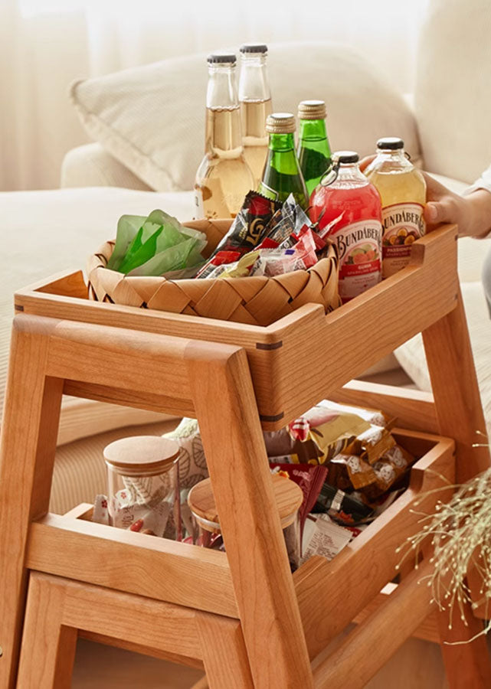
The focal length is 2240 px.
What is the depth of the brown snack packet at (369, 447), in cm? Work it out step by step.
Edge pixels: (343, 453), (395, 442)
Actual span ≈ 6.1 cm
Span in the image = sqrt((395 - 343)^2 + (453 - 442)^2) = 53 px
Depth = focal length * actual span / span in the image = 2240 * 6.1 / 53 = 257.8 cm
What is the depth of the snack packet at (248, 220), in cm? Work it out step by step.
Edge pixels: (254, 191), (217, 255)
Actual span ≈ 7.7 cm
Span in the image = sqrt((254 - 217)^2 + (255 - 191)^2) = 74 px
Depth = focal length * actual span / span in the image = 2240 * 7.7 / 74 = 233.1 cm
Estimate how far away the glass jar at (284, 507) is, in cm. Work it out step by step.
Edge pixels: (187, 504), (302, 504)
Actual span ≈ 12.0 cm
Span in the image = 302 - 187 = 115 px
Depth = focal length * actual span / span in the image = 2240 * 12.0 / 115 = 233.7 cm
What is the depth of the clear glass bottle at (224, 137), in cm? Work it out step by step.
Edge pixels: (224, 54), (224, 219)
Actual span ≈ 17.7 cm
Span in the image = 219 - 54 = 165 px
Depth = focal length * actual span / span in the image = 2240 * 17.7 / 165 = 240.3 cm
